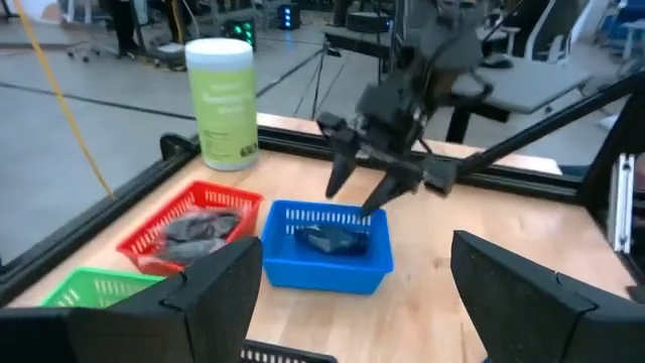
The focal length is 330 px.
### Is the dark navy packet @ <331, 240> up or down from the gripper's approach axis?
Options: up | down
down

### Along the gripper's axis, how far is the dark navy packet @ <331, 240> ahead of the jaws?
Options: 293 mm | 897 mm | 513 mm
293 mm

